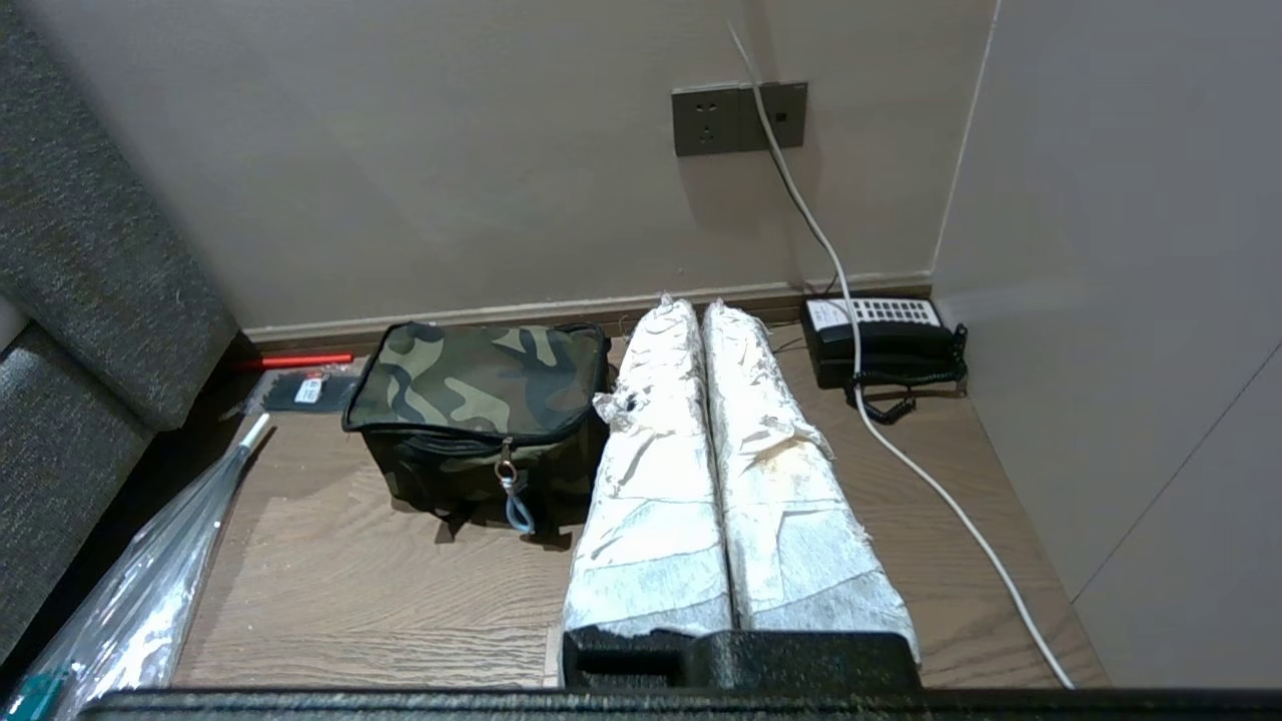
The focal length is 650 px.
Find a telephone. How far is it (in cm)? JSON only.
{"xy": [909, 358], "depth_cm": 94.1}
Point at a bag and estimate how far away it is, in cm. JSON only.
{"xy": [469, 412], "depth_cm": 78.9}
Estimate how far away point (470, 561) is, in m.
0.839
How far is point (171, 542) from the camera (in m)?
0.866
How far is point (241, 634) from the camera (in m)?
0.797
